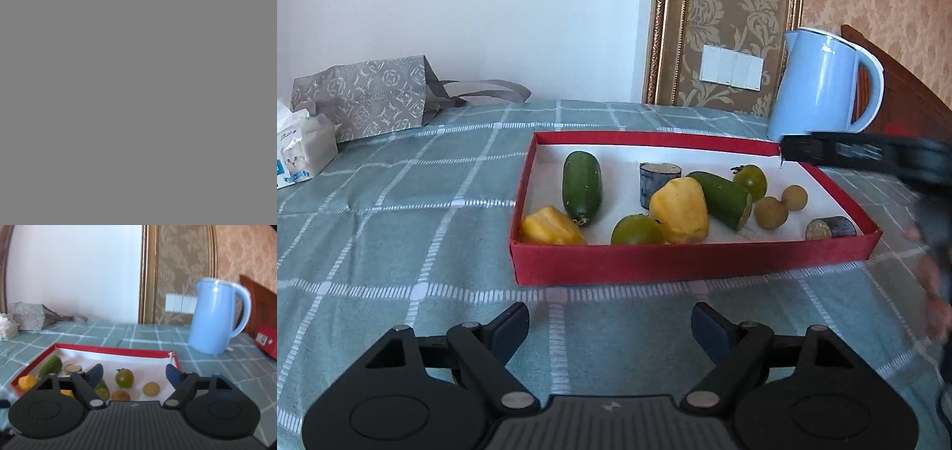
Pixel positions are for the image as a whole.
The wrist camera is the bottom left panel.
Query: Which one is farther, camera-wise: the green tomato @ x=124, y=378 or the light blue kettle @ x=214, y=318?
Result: light blue kettle
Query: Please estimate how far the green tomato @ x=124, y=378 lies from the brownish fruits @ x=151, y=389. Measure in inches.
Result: 2.0
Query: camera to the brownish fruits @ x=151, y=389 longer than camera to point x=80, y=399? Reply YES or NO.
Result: YES.
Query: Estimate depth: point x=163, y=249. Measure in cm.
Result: 53.4
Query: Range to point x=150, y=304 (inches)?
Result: 24.9
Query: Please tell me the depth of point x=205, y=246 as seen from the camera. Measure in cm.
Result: 50.2
